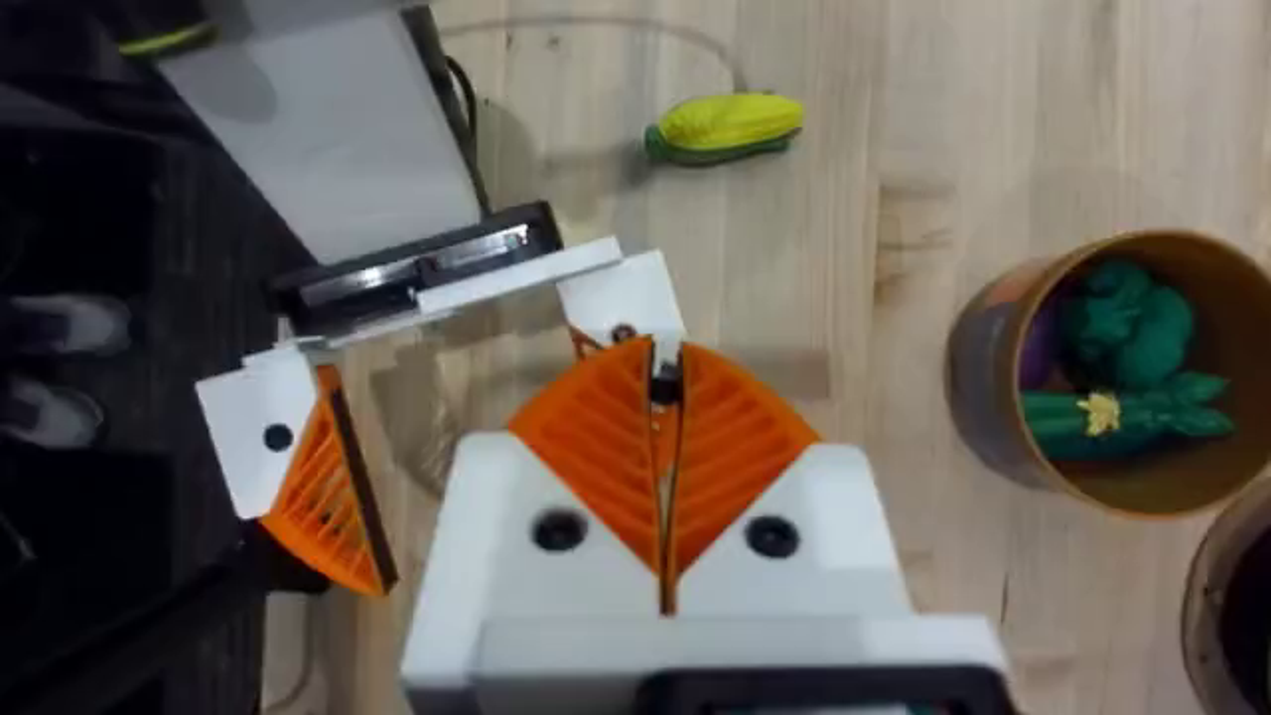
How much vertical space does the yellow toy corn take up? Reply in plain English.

It's 1.2 in tall.

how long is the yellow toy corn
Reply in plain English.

It measures roughly 3.7 in.

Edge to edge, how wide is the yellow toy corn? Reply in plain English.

It's about 1.4 in across.

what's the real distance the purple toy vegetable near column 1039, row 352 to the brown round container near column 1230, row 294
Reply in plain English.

I get 3.5 in.

